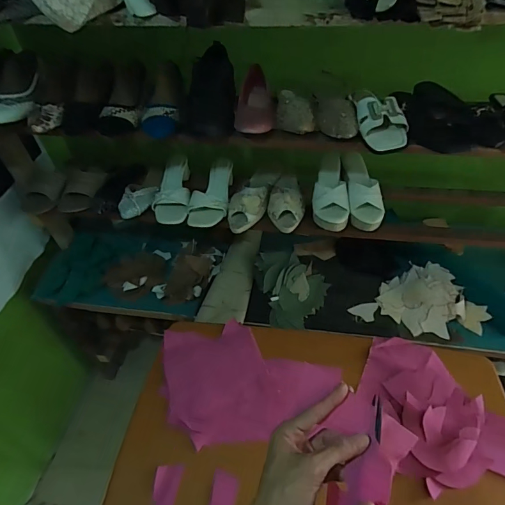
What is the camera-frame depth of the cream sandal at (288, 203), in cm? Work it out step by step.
Edge pixels: (286, 174), (285, 233)
True size across the line of sight ≈ 14.9 cm
Size in the image = √((286 - 285)² + (233 - 174)²) = 59 px
Focal length ≈ 380 px
Distance = focal length · true size / size in the image = 380 · 14.9 / 59 = 96.0 cm
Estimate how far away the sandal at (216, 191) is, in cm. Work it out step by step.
Edge pixels: (219, 159), (208, 227)
True size across the line of sight ≈ 17.6 cm
Size in the image = √((219 - 208)² + (227 - 159)²) = 69 px
Distance = focal length · true size / size in the image = 380 · 17.6 / 69 = 96.9 cm
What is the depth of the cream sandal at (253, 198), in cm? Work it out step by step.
Edge pixels: (261, 171), (236, 234)
True size across the line of sight ≈ 17.0 cm
Size in the image = √((261 - 236)² + (234 - 171)²) = 68 px
Distance = focal length · true size / size in the image = 380 · 17.0 / 68 = 95.0 cm
